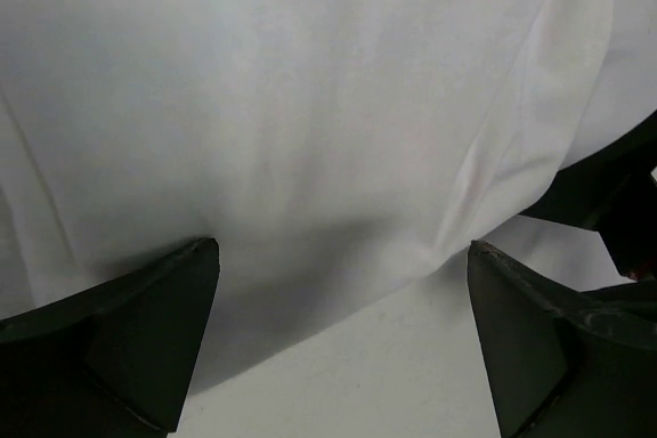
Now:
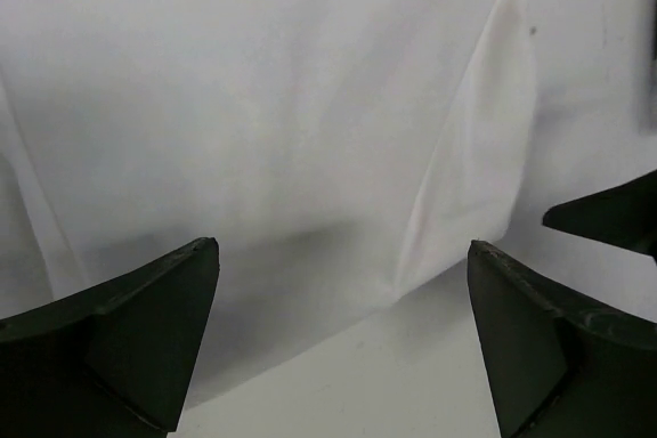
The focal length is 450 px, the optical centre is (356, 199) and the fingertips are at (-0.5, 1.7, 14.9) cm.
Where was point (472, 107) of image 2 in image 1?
[531, 49]
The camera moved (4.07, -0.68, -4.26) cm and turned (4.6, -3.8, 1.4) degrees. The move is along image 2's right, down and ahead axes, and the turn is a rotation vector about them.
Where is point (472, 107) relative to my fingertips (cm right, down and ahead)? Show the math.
In image 1: (531, 49)
Lens distortion: small
Without the rotation = (531, 49) rotated by (-4.6, 3.8, -1.4) degrees = (558, 80)
Parallax in x = 558 - 472 = 86 px
Pixels from centre = 558 - 356 = 202 px
Depth = (focal length × move right - pixels from centre × move ahead) / parallax = (450 × 4.07 - 202 × (-4.26)) / 86 = (1831.5 - (-860.52)) / 86 = 2692.02 / 86 = 31.3 cm
Right of the camera = (x - centre x) × depth / focal length = (472 - 356) × 31.3 / 450 = 8.1 cm
Down from the camera = (y - centre y) × depth / focal length = (107 - 199) × 31.3 / 450 = -6.4 cm
From the fingertips = (right, down, depth) - fingertips = (8.1, -6.4, 31.3) - (-0.5, 1.7, 14.9) = (8.6, -8.1, 16.4) cm
If I closed now, would that point be between the fingertips? no
